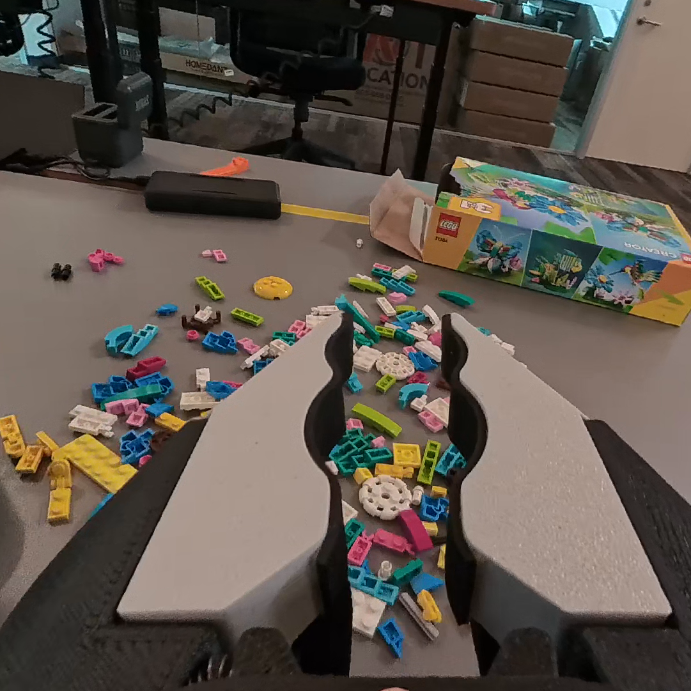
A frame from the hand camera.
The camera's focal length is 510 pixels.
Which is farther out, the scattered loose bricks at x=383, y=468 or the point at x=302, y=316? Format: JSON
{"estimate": "point at x=302, y=316"}
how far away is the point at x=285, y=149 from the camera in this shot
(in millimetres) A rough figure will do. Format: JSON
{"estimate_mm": 2447}
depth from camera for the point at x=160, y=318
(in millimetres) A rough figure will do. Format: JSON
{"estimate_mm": 395}
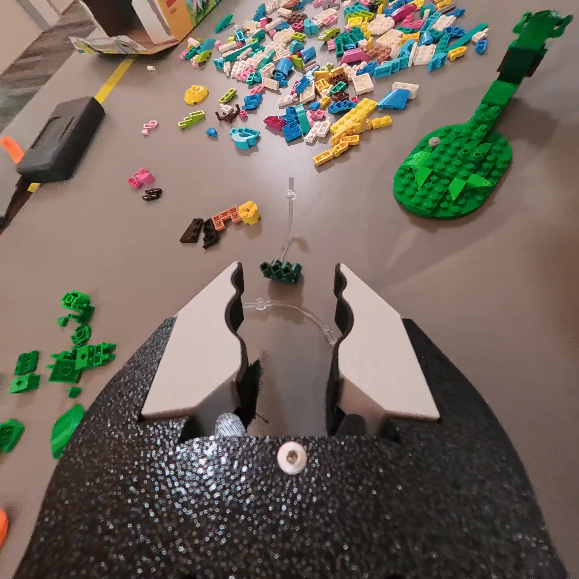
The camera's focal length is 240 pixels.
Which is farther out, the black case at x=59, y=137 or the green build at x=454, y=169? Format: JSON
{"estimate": "black case"}
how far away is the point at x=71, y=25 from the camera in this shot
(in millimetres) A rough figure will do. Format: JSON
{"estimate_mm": 2732}
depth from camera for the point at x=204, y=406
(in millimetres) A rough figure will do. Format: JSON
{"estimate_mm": 63}
